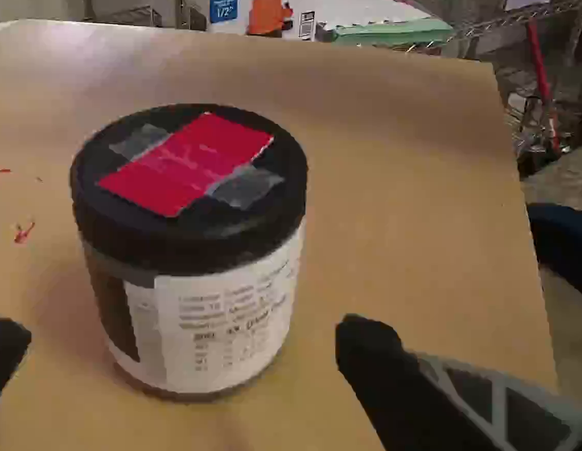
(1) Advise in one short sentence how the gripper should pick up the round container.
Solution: Grip it around its sides below the lid and keep it upright.
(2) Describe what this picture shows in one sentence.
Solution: A jar with a black lid, a white printed label and a red patch taped on top stands on a tan surface between two dark gripper fingers, with clutter and wire shelving behind it.
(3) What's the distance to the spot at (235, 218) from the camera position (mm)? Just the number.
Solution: 128
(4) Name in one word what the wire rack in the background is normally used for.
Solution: Storage
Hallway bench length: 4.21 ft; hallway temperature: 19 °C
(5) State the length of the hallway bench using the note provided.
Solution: 4.21 ft
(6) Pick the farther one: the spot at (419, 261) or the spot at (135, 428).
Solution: spot at (419, 261)
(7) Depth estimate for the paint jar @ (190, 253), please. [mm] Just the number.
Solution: 124
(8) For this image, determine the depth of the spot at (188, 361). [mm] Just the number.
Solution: 153
